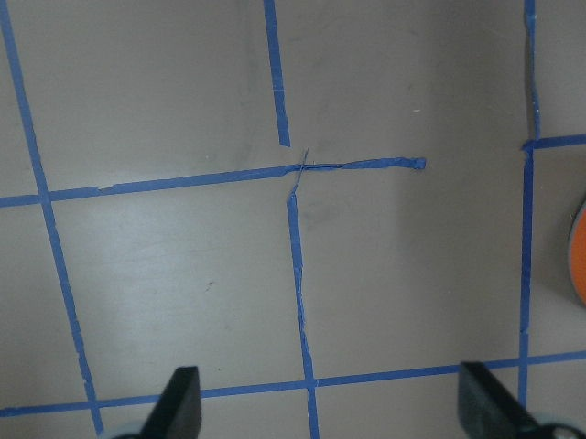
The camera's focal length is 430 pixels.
Input: Please report the distance between the lens and point column 352, row 416. (Unit: cm)
Output: 46.5 cm
Input: For this image, determine the depth of point column 92, row 51. (Unit: cm)
Output: 39.7 cm
Input: Give me the range from the camera to point column 71, row 271. (Unit: cm)
Output: 43.5 cm
Input: Need the farther of point column 48, row 94 and point column 187, row 424 from the camera.
Output: point column 48, row 94
